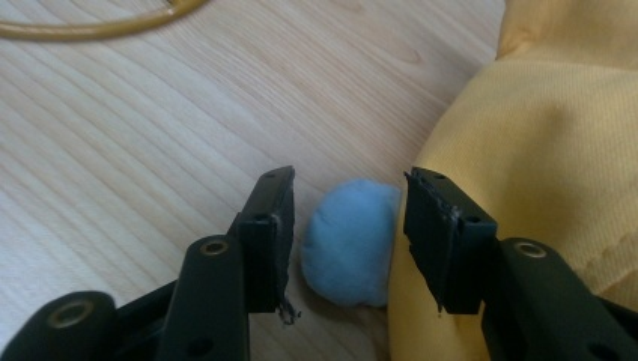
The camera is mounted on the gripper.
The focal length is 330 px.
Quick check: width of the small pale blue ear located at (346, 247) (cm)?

2.7

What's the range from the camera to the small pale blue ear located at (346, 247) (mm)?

104

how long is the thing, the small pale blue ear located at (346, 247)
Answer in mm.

42

